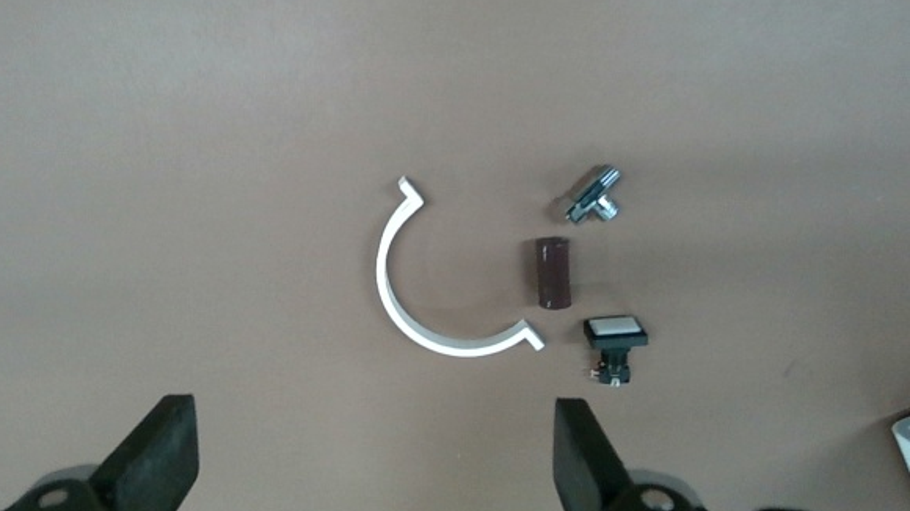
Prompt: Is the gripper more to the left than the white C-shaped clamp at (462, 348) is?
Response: yep

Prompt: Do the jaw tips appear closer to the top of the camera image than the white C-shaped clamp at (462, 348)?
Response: Nope.

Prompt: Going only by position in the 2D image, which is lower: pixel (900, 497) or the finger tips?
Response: In the 2D image, pixel (900, 497) appears lower than the finger tips.

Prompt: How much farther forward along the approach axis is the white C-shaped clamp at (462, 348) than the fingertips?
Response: I'd say 38.9 cm.

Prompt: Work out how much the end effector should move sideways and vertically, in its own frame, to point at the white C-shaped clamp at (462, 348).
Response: Shift 5.5 cm right and 10.7 cm down.

